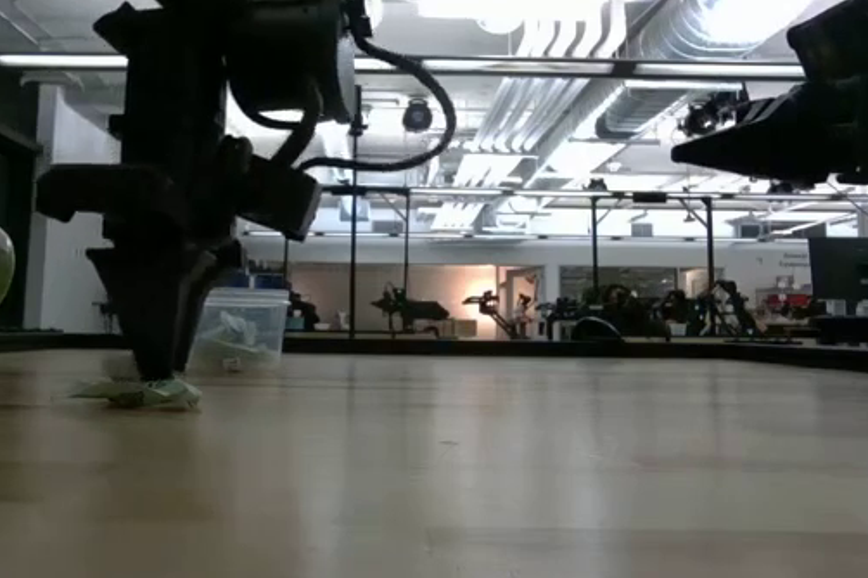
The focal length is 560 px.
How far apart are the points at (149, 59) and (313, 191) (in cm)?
11.3
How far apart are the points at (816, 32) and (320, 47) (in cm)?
33.7
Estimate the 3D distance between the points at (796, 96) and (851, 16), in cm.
5.4
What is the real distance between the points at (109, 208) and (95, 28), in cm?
16.3
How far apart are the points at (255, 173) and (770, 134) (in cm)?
35.3
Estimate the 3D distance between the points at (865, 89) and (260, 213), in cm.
33.9
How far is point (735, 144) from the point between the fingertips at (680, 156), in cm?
3.6
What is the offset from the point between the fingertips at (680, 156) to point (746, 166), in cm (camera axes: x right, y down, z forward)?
3.5, 1.2, -2.2
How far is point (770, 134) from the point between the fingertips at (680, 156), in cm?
5.6
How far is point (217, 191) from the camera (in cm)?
30.4
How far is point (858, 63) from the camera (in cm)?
36.6
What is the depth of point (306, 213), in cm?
32.0
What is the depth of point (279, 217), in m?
0.301
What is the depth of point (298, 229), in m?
0.312
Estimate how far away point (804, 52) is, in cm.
40.3
